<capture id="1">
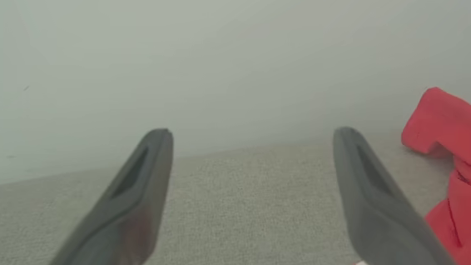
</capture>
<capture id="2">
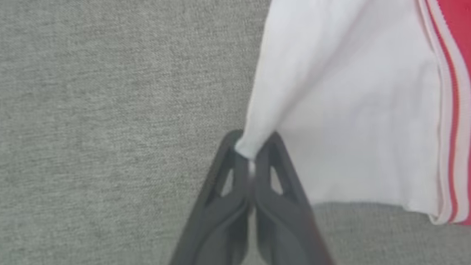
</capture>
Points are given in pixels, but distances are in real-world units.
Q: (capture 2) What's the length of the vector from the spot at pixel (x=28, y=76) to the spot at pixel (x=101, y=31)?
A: 37 mm
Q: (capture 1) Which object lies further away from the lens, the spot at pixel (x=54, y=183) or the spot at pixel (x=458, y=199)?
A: The spot at pixel (x=54, y=183)
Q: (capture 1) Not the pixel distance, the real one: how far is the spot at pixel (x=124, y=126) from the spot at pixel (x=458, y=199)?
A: 485 mm
